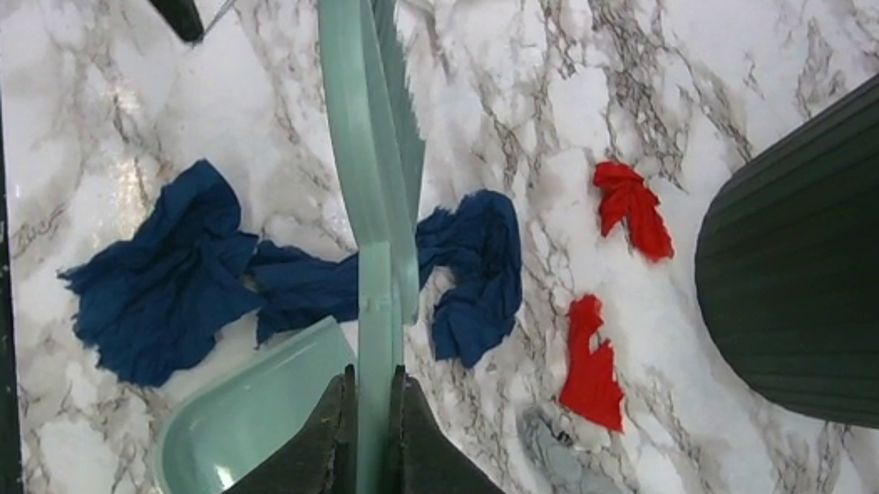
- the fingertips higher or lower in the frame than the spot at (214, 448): Higher
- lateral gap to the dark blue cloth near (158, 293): Left: 13.4 cm
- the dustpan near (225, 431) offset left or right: Left: 9.7 cm
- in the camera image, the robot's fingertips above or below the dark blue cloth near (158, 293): Below
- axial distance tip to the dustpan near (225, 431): 10.7 cm
